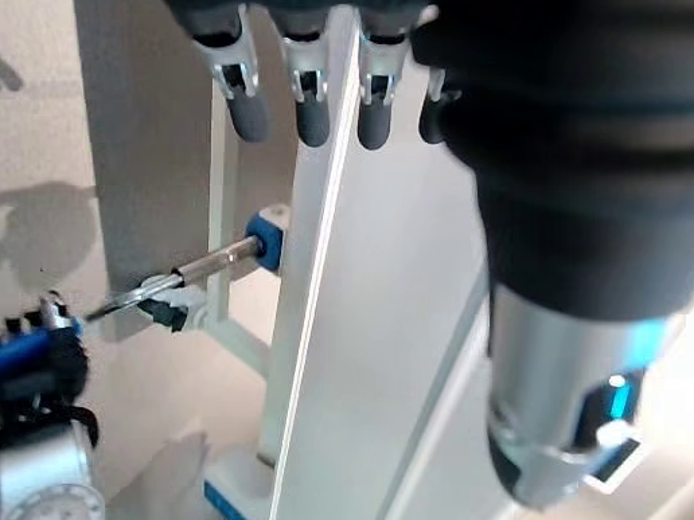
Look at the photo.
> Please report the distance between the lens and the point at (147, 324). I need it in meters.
0.81
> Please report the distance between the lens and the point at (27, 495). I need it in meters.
0.27
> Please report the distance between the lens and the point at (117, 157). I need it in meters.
0.63
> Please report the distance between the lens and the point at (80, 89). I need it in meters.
0.56
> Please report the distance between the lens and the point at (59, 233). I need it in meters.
0.61
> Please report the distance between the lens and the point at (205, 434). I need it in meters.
1.12
